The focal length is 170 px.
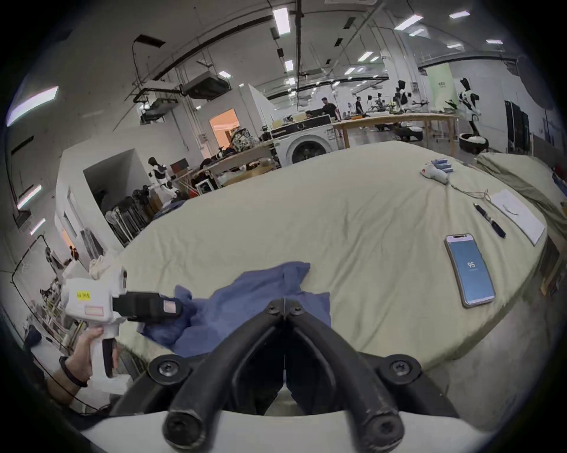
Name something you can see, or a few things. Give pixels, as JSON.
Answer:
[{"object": "shirt", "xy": [244, 303]}, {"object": "pen", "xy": [492, 223]}, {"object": "phone", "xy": [469, 269]}]

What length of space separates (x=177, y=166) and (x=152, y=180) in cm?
189.5

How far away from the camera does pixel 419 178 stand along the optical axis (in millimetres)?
431

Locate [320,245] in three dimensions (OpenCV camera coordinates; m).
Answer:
(0.081, 0.041, 0.357)

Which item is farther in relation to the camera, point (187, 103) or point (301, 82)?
point (301, 82)

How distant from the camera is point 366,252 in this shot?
0.29 metres

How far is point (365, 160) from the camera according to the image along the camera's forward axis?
72.8cm

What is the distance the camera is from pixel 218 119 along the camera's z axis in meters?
5.40

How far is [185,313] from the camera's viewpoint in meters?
0.25

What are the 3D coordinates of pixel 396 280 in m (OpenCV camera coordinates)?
(0.182, 0.087, 0.223)

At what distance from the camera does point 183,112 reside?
452.4 centimetres

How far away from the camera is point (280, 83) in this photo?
6085 mm

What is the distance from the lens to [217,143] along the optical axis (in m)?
5.81

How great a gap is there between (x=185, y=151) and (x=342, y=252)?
275.22 inches

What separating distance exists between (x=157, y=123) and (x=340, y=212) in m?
6.92

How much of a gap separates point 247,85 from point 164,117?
339.8 centimetres

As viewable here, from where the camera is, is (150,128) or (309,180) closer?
(309,180)
